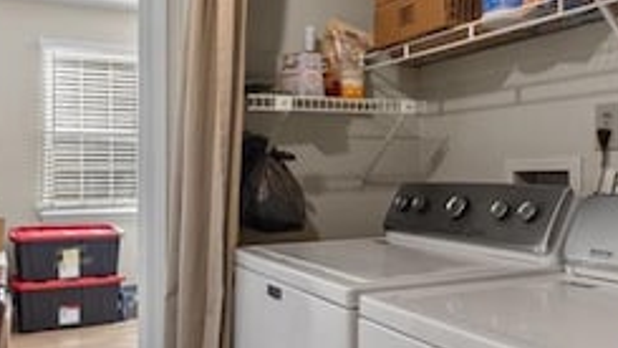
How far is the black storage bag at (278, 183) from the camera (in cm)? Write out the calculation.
Endpoints: (265, 137), (265, 235)
True size ≈ 29.9 cm
Size in the image = 235 - 137 = 98 px
Focal length ≈ 620 px
Depth = focal length × true size / size in the image = 620 × 29.9 / 98 = 189.2 cm
